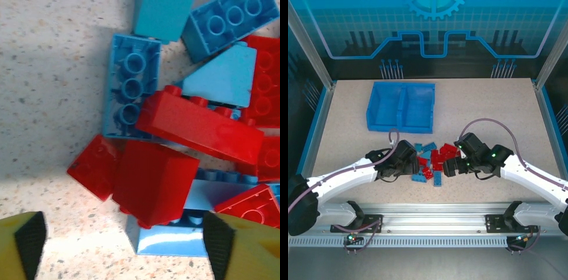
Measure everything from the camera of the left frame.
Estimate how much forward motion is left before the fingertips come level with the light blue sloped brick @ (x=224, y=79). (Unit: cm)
Approximately 8.0 centimetres.
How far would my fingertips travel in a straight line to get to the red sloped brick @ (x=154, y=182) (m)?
Approximately 0.032 metres.
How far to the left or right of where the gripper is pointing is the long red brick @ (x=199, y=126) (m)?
0.038 metres right.
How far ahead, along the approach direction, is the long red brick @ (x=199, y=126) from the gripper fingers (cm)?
Approximately 4.0 centimetres.
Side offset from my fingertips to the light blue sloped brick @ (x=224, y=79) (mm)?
63 millimetres right.
